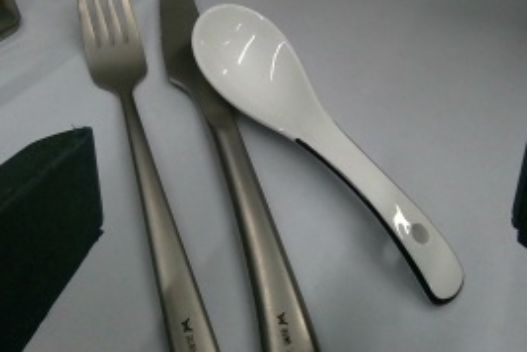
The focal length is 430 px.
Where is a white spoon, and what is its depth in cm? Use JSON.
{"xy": [249, 64], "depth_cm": 16.9}
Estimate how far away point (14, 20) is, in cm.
18.8
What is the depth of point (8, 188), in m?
0.063
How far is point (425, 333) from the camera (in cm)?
12.6
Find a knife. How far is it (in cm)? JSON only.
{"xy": [287, 333], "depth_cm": 11.7}
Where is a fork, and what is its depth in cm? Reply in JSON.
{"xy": [113, 46], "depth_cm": 18.5}
